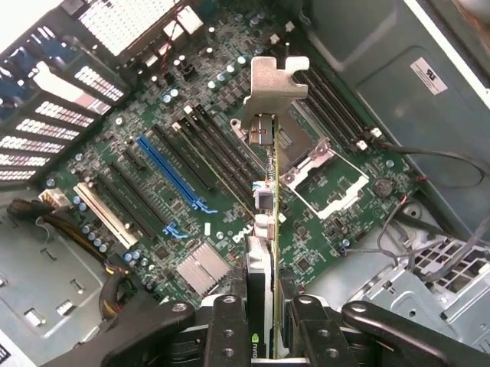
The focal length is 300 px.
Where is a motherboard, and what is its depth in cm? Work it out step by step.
Pixel: (162, 186)
Endpoints: (136, 272), (336, 77)
Size in the image = sqrt((336 - 136)^2 + (272 - 77)^2) = 279 px
Actual size ≈ 30.8 cm
Distance from the camera = focal length * actual size / size in the image = 300 * 30.8 / 279 = 33.1 cm
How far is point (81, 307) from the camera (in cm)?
25.8
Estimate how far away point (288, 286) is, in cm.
13.1
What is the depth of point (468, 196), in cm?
28.9
